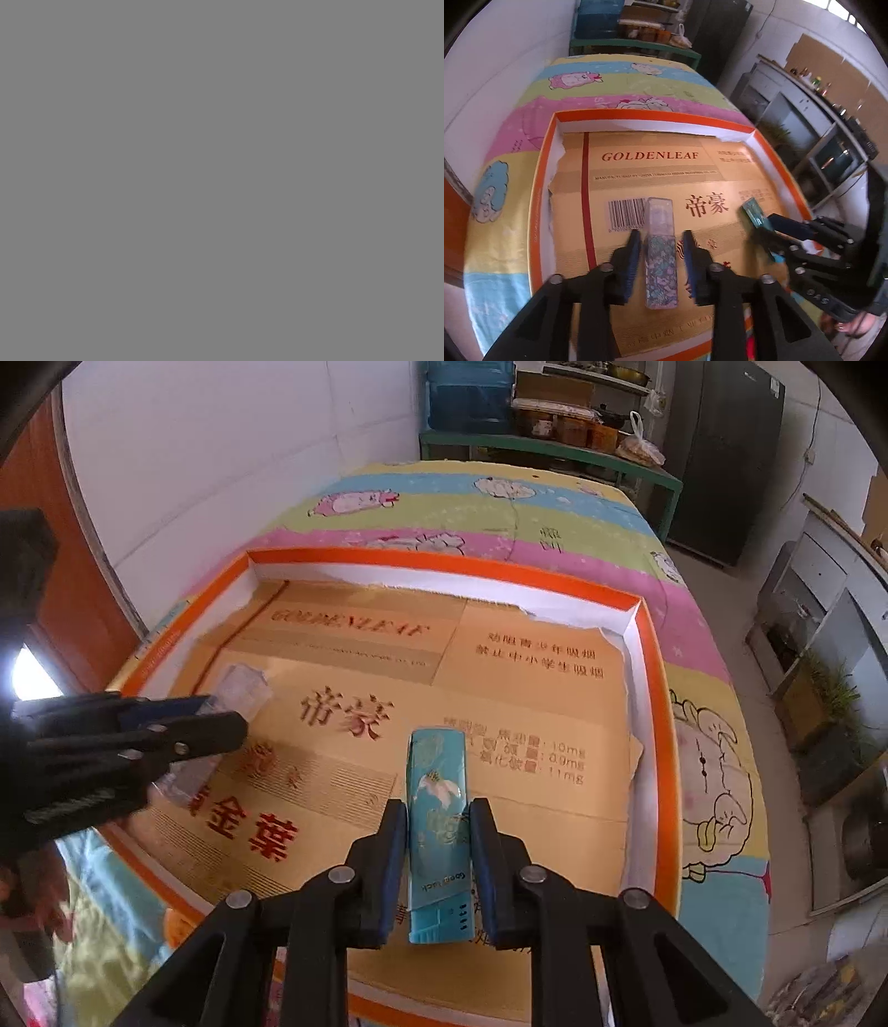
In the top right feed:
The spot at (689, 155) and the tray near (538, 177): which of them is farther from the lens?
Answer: the spot at (689, 155)
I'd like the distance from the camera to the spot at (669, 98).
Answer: 11.4 in
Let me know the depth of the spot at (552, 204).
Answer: 4.6 in
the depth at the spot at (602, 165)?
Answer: 6.2 in
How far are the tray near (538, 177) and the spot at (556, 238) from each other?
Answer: 1.8 in
